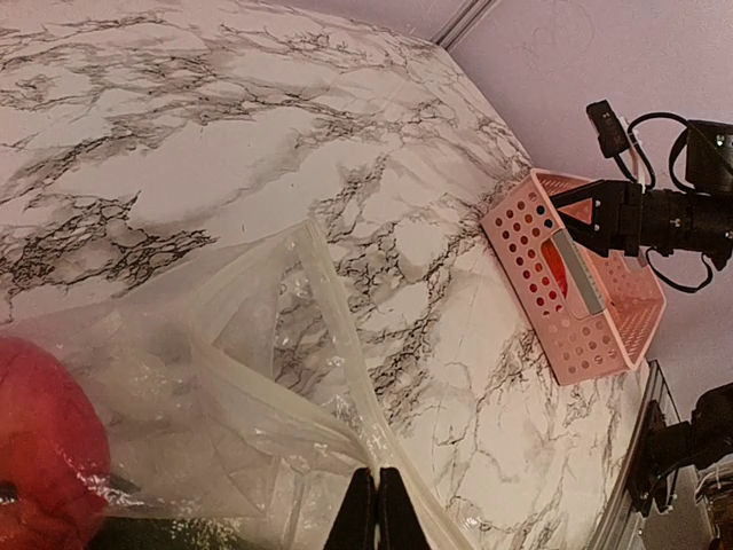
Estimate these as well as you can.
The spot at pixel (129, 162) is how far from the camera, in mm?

The camera is 204 millimeters from the spot at pixel (129, 162).

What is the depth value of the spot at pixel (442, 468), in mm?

It's 232 millimeters away.

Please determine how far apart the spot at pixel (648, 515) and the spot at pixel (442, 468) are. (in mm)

About 374 millimeters.

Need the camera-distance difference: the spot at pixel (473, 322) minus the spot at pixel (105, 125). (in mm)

Estimated 111 millimeters.

